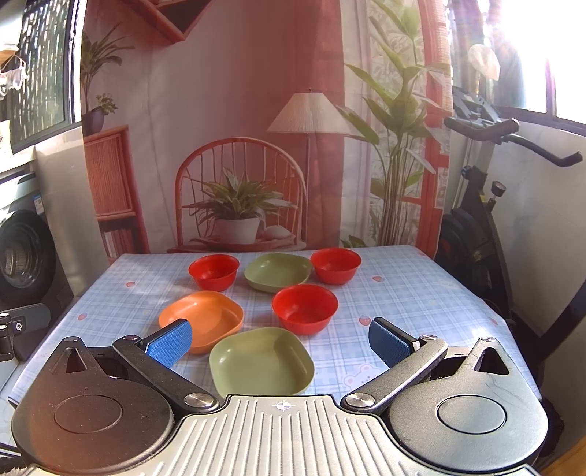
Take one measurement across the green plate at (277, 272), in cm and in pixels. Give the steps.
Actual size ≈ 15.7 cm
Opposite edges: (248, 281), (308, 259)
Apparent size = sqrt((308 - 248)^2 + (281 - 259)^2) = 64 px
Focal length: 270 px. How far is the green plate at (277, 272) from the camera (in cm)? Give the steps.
Depth = focal length * actual size / apparent size = 270 * 15.7 / 64 = 66.2 cm
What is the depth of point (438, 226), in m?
0.881
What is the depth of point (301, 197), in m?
0.840
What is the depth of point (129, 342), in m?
0.082
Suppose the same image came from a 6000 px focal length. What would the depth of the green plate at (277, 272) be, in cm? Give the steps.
Depth = focal length * actual size / apparent size = 6000 * 15.7 / 64 = 1471.9 cm
